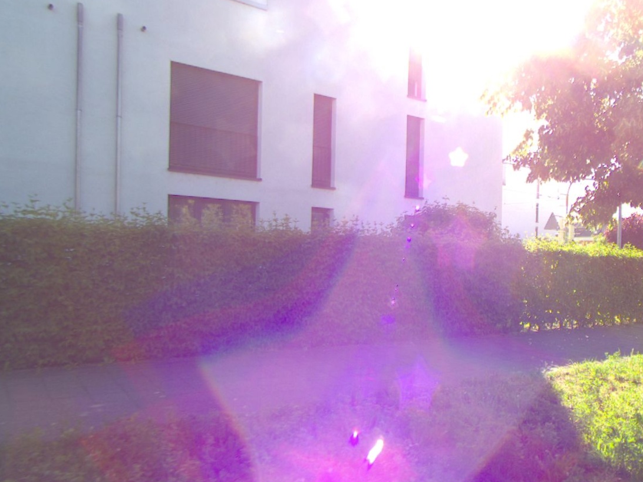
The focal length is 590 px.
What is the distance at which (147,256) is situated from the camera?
7.13 metres

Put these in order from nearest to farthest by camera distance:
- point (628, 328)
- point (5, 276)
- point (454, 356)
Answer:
point (5, 276) < point (454, 356) < point (628, 328)

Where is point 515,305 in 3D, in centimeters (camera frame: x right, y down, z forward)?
(348, 111, 1008)

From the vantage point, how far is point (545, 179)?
8122 mm

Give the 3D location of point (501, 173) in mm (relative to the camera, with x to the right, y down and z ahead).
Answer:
(6088, -2206, 19276)

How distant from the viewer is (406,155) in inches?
671

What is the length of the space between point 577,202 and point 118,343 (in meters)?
5.98

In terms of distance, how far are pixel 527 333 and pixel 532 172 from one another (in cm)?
303

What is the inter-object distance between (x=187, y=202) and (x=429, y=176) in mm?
7246

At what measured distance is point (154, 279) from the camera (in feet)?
23.7

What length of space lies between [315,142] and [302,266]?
8102 mm

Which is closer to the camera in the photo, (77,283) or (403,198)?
(77,283)

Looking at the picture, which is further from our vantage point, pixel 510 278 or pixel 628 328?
pixel 628 328

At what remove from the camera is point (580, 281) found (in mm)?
10953

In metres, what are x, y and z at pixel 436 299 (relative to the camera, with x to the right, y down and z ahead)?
(1.87, 0.90, 9.32)

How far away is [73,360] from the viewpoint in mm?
6940

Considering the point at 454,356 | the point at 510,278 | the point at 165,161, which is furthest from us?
the point at 165,161

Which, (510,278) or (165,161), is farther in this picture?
(165,161)

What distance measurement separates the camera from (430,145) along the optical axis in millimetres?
17525

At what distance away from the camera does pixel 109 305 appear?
6930mm

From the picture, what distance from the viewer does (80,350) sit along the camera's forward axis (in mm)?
6856

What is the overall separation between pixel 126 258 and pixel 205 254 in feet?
2.94

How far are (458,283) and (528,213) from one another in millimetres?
62405
